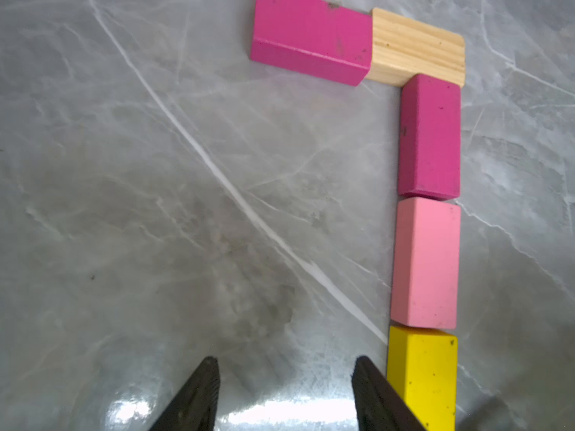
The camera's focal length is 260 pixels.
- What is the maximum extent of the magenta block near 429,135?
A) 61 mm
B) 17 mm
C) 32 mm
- A
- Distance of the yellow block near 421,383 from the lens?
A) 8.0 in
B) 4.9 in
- B
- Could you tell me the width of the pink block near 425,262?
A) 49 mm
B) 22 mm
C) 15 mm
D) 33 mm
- D
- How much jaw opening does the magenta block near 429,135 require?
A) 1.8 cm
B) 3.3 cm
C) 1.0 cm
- B
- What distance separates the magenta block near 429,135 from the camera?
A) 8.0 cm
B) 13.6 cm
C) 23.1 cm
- B
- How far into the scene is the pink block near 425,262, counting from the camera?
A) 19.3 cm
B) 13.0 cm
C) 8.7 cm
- B
